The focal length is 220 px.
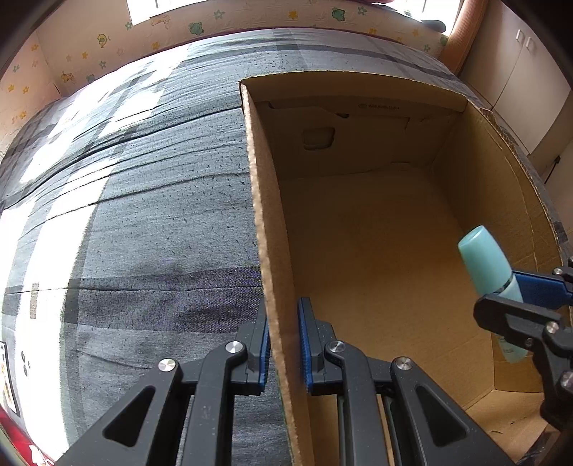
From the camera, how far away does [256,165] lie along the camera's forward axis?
86mm

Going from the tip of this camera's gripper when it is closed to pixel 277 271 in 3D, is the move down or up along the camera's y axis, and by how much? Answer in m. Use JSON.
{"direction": "up", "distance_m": 0.026}

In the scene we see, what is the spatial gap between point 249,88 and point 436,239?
0.214 m

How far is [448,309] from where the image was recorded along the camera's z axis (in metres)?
0.159

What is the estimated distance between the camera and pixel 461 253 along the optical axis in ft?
0.281

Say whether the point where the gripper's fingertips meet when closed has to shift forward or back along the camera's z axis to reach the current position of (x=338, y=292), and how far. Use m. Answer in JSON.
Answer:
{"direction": "forward", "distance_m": 0.041}

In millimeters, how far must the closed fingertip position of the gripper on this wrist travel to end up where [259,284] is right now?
49

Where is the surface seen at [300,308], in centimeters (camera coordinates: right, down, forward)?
(0.9, 2.9, 10.4)

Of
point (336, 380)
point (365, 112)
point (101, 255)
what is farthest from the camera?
point (101, 255)

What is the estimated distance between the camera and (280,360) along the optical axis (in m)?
0.060

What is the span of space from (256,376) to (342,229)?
0.496 feet

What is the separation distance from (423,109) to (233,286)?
23.1cm

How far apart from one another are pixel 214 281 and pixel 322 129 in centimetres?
15.4

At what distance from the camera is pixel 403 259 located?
0.179 m

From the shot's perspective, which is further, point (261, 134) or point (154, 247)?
point (154, 247)

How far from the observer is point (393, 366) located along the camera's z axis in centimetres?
6.5

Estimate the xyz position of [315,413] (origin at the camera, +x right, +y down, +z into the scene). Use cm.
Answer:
(2.5, 12.7, 13.4)

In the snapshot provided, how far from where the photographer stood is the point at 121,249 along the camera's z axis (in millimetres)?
190

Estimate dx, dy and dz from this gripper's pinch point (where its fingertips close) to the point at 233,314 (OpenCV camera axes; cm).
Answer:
(-3.8, 1.7, 3.5)

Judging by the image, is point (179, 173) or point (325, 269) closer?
point (325, 269)

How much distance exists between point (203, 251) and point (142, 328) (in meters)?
0.091

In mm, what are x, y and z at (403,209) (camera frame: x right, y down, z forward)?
(122, -39, 197)

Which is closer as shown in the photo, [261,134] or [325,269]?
[261,134]

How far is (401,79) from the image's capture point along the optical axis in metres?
0.116

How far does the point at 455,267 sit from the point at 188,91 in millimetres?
502

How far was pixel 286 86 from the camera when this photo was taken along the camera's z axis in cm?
12.1

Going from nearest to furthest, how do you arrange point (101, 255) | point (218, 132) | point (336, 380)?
point (336, 380) → point (101, 255) → point (218, 132)
